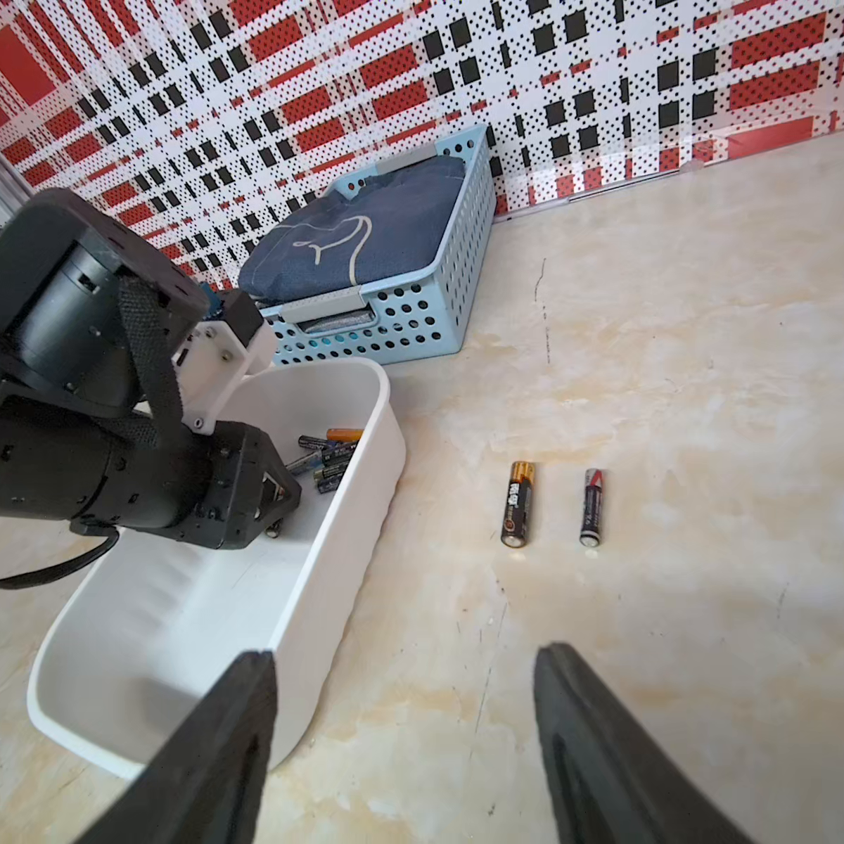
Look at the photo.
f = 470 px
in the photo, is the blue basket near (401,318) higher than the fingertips yes
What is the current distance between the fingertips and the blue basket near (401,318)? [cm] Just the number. 32.3
